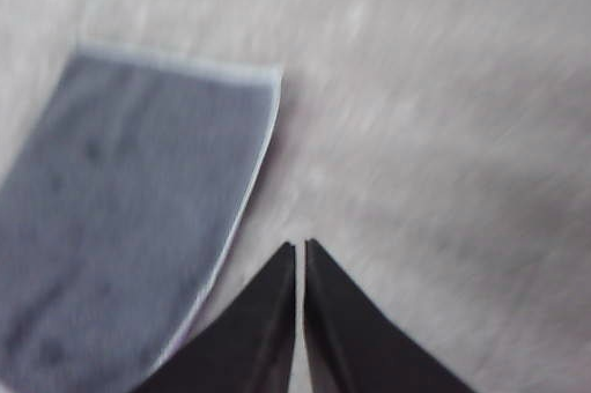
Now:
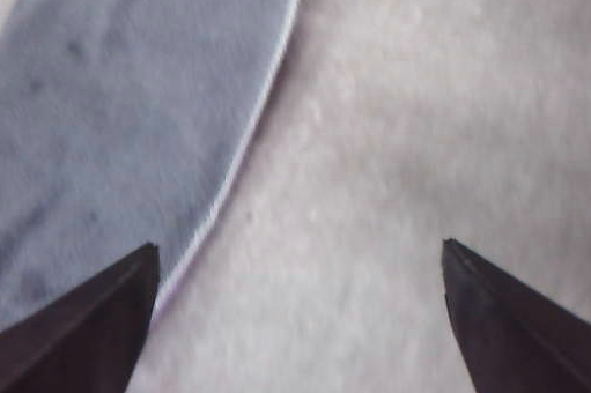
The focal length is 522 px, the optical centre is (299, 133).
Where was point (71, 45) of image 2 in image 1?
[88, 150]
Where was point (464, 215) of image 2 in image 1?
[411, 269]
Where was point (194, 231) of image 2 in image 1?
[195, 298]
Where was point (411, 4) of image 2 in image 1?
[364, 110]
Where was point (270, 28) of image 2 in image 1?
[256, 130]
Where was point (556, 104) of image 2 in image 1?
[473, 181]
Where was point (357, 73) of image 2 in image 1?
[326, 163]
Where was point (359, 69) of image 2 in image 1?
[327, 160]
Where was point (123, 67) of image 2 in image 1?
[134, 165]
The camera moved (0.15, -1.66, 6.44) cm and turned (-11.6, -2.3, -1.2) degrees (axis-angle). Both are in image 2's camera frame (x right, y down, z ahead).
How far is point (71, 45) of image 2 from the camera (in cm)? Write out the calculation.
Match in image 1: (88, 150)
Lens distortion: small
Without the rotation = (88, 150) rotated by (11.6, 2.3, 1.2) degrees = (110, 40)
Parallax in x = 110 − 71 = 39 px
Pixels from centre = 110 − 299 = -189 px
Depth = (focal length × move right − pixels from centre × move ahead) / parallax = (522 × 0.15 − (-189) × 6.44) / 39 = (78.3 − (-1217.16)) / 39 = 1295.46 / 39 = 33.2 cm
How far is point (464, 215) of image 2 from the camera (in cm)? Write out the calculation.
Match in image 1: (411, 269)
Lens distortion: small
Without the rotation = (411, 269) rotated by (11.6, 2.3, 1.2) degrees = (428, 164)
Parallax in y = 164 − 215 = -51 px
Pixels from centre = 164 − 133 = 31 px
Depth = (focal length × move down − pixels from centre × move ahead) / parallax = (522 × (-1.66) − 31 × 6.44) / (-51) = (-866.52 − 199.64) / (-51) = -1066.16 / (-51) = 20.9 cm
